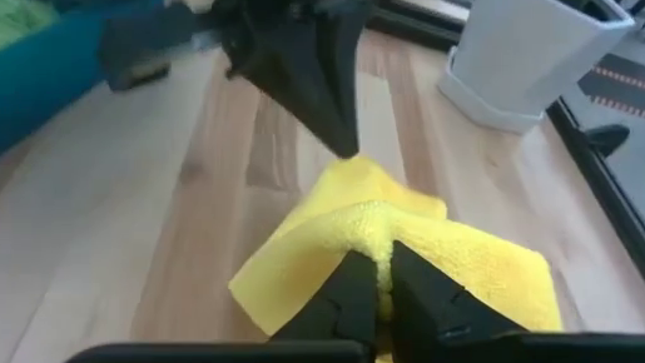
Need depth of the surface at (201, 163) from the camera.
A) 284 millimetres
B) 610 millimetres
A

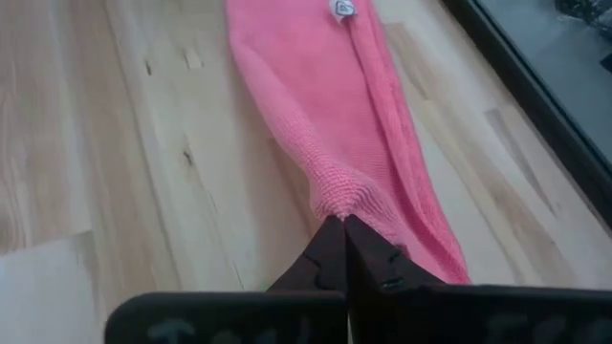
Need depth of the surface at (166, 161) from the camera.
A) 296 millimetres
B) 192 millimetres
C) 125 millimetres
B

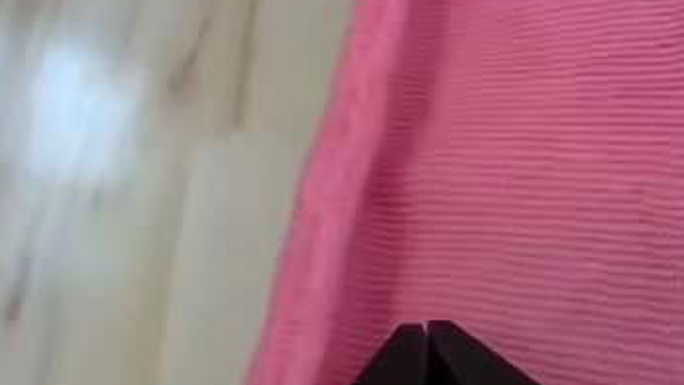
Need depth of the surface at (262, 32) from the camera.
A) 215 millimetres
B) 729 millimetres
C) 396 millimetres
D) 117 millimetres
A

